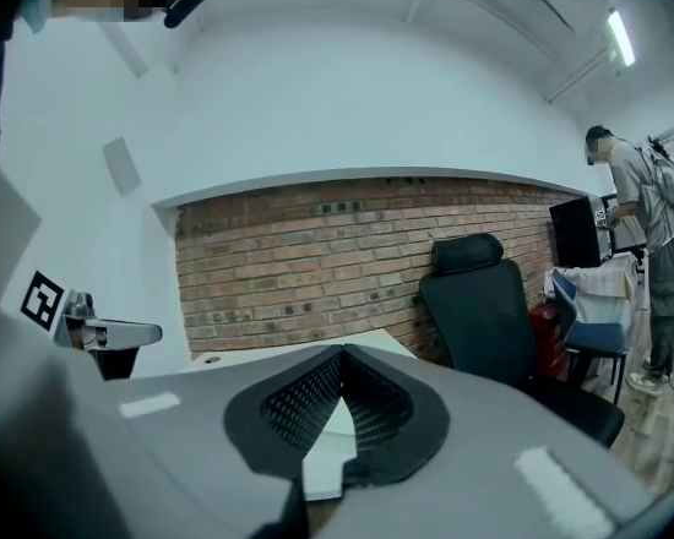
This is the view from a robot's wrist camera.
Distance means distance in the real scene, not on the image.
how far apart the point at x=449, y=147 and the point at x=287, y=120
762 millimeters.
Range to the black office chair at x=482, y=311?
634 millimeters.
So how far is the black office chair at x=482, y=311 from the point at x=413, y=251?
396 millimeters.
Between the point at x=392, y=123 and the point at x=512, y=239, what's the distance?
1021 millimeters.
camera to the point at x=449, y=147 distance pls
700 millimeters.
